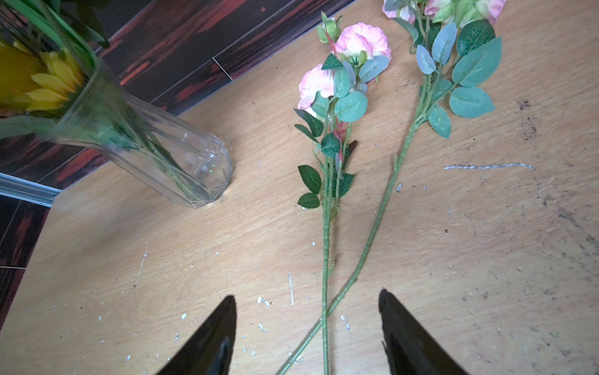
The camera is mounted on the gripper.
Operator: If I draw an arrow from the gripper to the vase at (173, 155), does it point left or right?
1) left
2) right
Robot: 1)
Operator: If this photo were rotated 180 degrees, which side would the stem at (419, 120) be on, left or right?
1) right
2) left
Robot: 2)
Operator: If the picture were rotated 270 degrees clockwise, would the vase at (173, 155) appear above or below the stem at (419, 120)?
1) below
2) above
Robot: 1)
